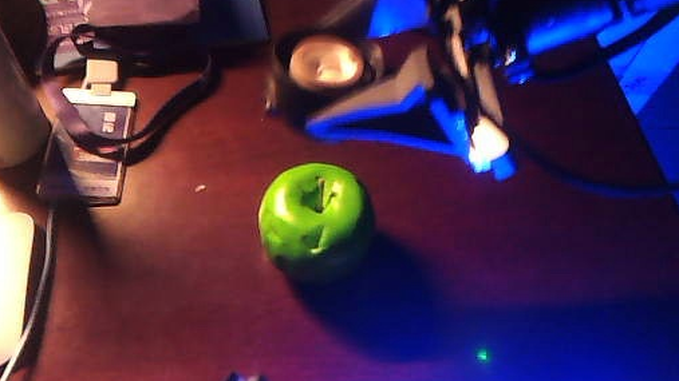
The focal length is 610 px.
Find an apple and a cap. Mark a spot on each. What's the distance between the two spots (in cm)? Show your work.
Apple: at (316, 218), depth ≈ 39.5 cm
Cap: at (323, 66), depth ≈ 32.8 cm
Offset in the image plane ≈ 9.1 cm
Depth offset = 39.5 - 32.8 = 6.7 cm
Total distance = √(offset in the image plane² + depth offset²) = √(9.1² + 6.7²) = 11.3 cm
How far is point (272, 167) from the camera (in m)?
0.49
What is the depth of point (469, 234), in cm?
46.8
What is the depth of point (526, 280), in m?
0.45
